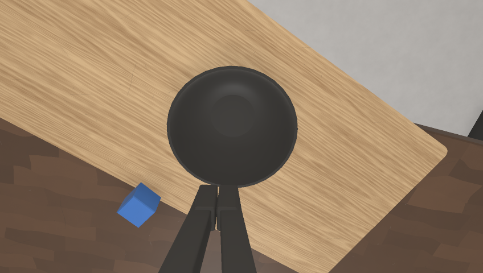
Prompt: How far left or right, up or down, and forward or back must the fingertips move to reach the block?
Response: Left: 0.106 meters, down: 0.112 meters, forward: 0.163 meters.

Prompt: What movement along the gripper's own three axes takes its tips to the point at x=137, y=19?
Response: Left: 0.093 meters, up: 0.093 meters, forward: 0.190 meters.

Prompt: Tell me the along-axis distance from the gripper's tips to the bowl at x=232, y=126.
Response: About 0.190 meters.

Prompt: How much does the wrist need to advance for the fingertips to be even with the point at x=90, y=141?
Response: About 0.193 meters.

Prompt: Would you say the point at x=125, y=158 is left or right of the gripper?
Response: Left.

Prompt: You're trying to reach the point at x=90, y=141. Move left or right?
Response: Left.

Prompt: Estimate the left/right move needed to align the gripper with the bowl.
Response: Right: 0.003 meters.

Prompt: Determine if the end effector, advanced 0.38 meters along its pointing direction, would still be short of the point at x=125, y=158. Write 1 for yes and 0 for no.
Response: 0

